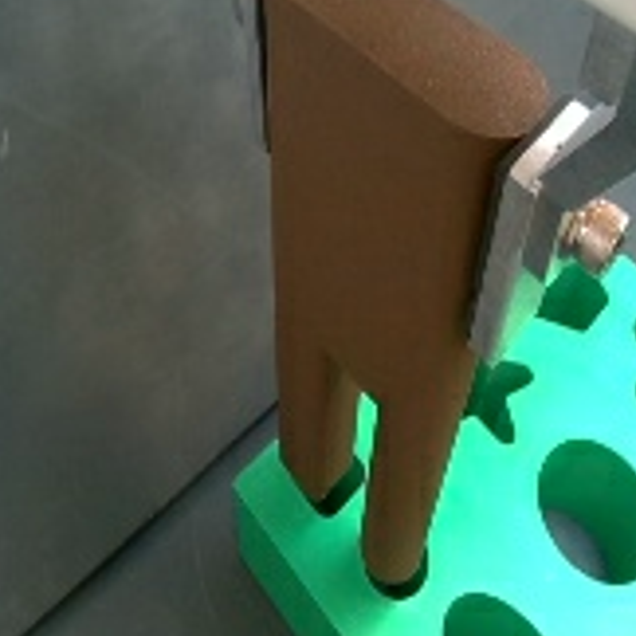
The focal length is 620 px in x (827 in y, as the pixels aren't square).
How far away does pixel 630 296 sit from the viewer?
0.328m

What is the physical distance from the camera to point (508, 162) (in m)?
0.110

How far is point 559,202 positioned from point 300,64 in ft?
0.201

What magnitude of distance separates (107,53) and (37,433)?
132 millimetres

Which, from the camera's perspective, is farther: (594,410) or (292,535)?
(594,410)

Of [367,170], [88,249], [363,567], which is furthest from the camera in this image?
[88,249]

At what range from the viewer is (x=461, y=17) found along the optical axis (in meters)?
0.126

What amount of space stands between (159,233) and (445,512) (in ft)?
0.544

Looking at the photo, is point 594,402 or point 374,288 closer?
point 374,288

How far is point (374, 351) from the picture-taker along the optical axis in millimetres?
161

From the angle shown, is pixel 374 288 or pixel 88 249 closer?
pixel 374 288

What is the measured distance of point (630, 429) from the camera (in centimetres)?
28.2

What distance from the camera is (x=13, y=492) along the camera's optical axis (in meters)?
0.266

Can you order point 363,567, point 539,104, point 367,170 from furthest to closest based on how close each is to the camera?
point 363,567 → point 367,170 → point 539,104

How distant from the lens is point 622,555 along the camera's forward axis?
288 mm

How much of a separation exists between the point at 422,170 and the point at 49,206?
20.6 cm

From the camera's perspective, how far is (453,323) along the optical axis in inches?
5.45

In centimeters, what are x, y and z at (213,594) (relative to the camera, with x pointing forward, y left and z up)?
(28.7, 4.8, -9.7)

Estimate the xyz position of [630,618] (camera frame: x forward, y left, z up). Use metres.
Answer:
(0.236, -0.124, -0.090)

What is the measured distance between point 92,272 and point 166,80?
0.260ft

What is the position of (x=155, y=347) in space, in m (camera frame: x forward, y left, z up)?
(0.300, 0.078, -0.011)

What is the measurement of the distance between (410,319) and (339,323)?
29 millimetres

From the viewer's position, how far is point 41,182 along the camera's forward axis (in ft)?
0.893
